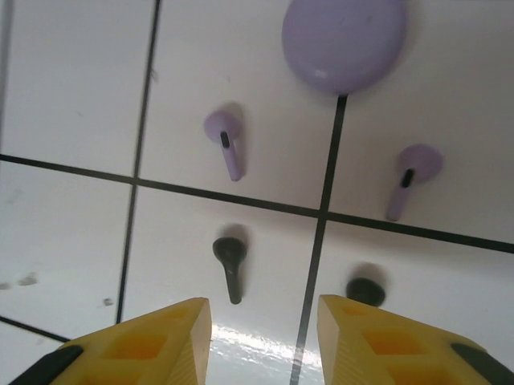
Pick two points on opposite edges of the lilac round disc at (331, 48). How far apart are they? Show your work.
True size ≈ 4.6 cm
Opposite edges: (283, 48), (401, 48)
Size in the image = 401 − 283 = 118 px
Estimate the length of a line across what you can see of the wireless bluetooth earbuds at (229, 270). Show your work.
True size ≈ 3.1 cm
Opposite edges: (229, 237), (229, 300)
Size in the image = 300 − 237 = 63 px
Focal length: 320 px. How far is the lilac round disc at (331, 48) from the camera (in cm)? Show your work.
Distance from the camera = focal length × true size / size in the image = 320 × 4.6 / 118 = 12.5 cm
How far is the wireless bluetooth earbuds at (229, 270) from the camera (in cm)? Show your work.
Distance from the camera = focal length × true size / size in the image = 320 × 3.1 / 63 = 15.7 cm
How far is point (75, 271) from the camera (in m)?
0.18
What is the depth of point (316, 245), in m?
0.15
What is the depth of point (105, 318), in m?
0.18
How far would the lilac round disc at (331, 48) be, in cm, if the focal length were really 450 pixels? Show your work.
Distance from the camera = focal length × true size / size in the image = 450 × 4.6 / 118 = 17.5 cm
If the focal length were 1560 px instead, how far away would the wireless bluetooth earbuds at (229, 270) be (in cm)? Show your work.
Distance from the camera = focal length × true size / size in the image = 1560 × 3.1 / 63 = 76.8 cm
